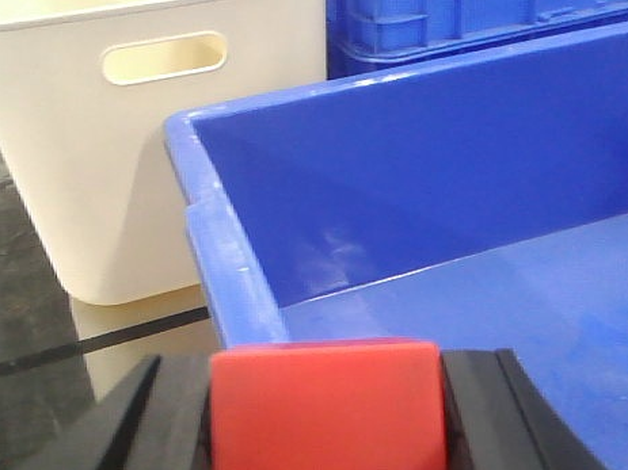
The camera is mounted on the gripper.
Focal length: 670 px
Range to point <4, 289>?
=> Depth: 0.568 meters.
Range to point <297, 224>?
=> Depth: 0.477 meters.
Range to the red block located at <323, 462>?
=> Depth: 0.092 meters.
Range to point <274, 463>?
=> Depth: 0.092 meters.
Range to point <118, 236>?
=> Depth: 0.492 meters.
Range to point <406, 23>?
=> Depth: 0.489 meters.
